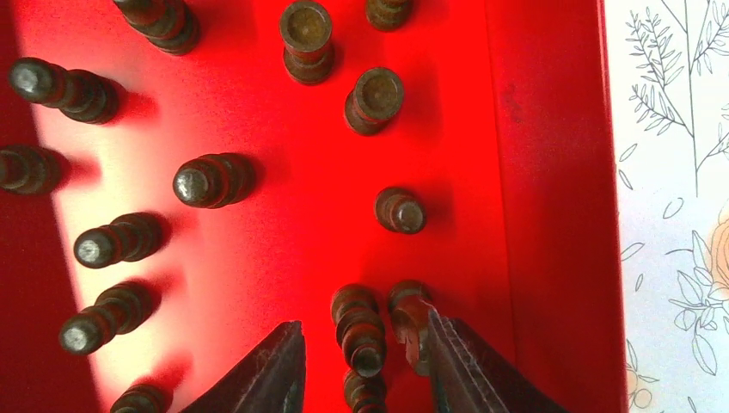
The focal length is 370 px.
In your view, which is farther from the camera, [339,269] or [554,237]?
[339,269]

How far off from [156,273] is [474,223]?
0.114 meters

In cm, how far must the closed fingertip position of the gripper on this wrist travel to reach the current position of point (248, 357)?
3.5

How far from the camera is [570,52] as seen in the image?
8.7 centimetres

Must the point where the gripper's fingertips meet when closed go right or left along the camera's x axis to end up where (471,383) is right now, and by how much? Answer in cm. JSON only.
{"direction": "right", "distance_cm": 1.7}

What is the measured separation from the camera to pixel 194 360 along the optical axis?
0.130m

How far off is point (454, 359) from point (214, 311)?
9.0 centimetres

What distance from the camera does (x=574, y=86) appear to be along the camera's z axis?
0.087m

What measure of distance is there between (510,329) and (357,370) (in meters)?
0.071

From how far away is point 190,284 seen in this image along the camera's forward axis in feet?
0.418

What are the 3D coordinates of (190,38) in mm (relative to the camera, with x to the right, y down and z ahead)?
(-56, -54, 116)

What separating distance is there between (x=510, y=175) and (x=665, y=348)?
0.106m

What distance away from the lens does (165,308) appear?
127mm

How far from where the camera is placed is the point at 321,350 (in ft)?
0.441

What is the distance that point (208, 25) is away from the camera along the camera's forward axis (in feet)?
0.396

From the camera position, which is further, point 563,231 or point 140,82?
point 140,82

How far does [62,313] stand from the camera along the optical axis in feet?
0.406

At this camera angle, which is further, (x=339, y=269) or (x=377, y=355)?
(x=339, y=269)

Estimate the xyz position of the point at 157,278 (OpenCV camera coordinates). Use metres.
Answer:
(-0.072, 0.024, 0.126)

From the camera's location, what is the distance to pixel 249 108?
0.409ft

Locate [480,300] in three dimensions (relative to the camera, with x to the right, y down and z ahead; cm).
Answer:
(4.3, 3.4, 13.9)

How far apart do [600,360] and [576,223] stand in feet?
0.112

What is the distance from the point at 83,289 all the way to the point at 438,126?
135 millimetres

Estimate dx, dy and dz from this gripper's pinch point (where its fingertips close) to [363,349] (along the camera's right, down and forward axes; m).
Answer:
(-0.003, 0.004, 0.005)

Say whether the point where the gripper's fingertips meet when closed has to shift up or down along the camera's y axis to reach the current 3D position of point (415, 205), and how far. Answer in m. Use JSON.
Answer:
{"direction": "up", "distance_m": 0.035}
